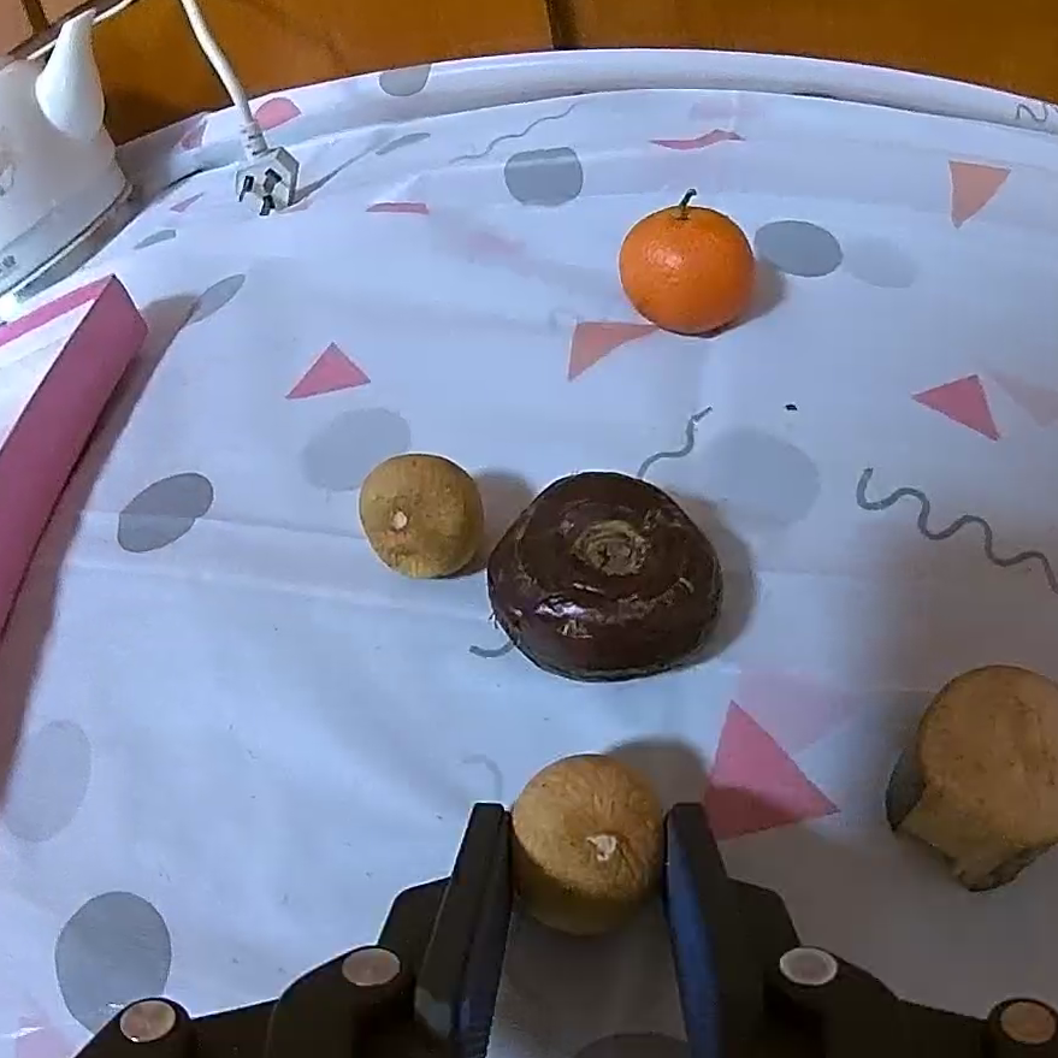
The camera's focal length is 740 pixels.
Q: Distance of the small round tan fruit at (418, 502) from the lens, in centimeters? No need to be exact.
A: 15 centimetres.
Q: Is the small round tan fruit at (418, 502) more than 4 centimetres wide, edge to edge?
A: No.
